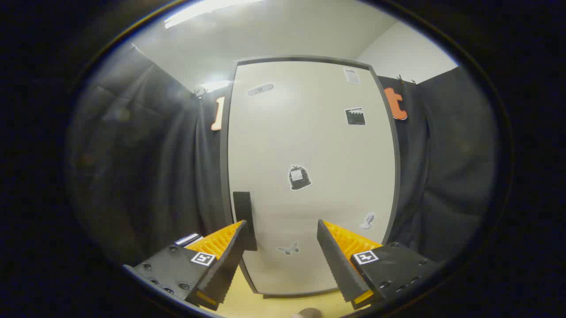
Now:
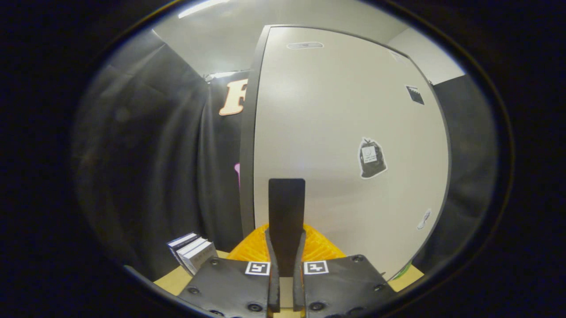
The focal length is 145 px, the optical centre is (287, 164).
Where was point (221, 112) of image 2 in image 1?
[212, 127]
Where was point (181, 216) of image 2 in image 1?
[184, 219]
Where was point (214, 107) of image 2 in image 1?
[206, 122]
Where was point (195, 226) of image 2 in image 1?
[197, 227]
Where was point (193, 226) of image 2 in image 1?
[194, 228]
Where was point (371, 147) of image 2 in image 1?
[298, 170]
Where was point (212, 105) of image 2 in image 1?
[204, 120]
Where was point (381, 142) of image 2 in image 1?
[307, 166]
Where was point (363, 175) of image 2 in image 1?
[292, 188]
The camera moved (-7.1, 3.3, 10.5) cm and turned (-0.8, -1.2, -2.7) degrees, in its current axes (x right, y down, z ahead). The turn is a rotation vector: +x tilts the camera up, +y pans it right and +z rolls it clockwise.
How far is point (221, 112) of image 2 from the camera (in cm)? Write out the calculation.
Same point in image 1: (212, 127)
Lens distortion: too large to triangulate
Depth by eye: about 73.1 cm
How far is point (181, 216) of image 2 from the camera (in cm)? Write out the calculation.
Same point in image 1: (184, 219)
Lens distortion: too large to triangulate
Depth by eye: about 54.6 cm
